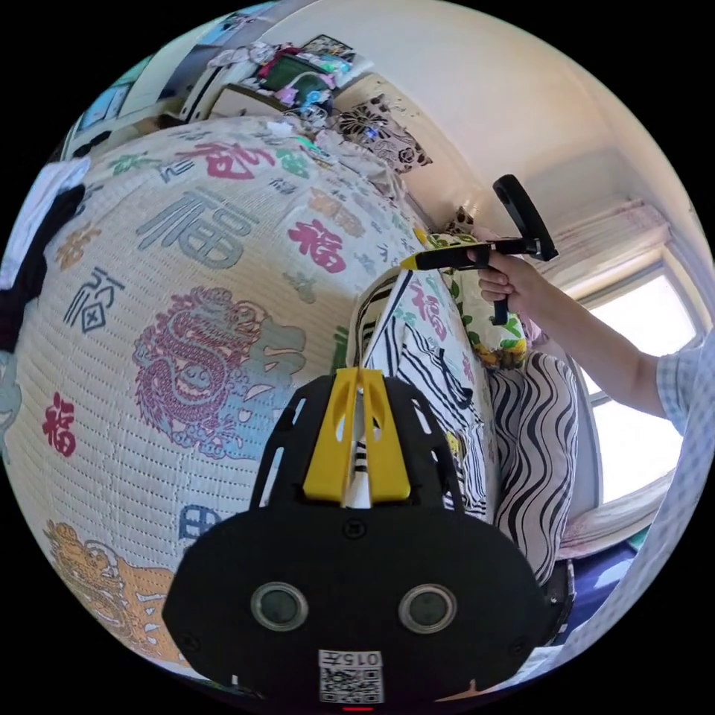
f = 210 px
I'm wondering how far the point at (446, 211) is from the point at (205, 379). I need it in meters.
Answer:
Approx. 1.916 m.
What's the depth to the point at (500, 276) (meters)?
Answer:
Approx. 0.225 m.
Give the depth of the point at (446, 211) relative to the camera. I need it in meters.
Answer:
Approx. 1.344 m.
How far does the camera sit from the point at (205, 379) (meters)?
Answer:
Approx. 0.157 m.
What's the as-the-crow-flies distance from the point at (452, 211) to the point at (500, 276) (meters)?
Answer:
Approx. 1.684 m.
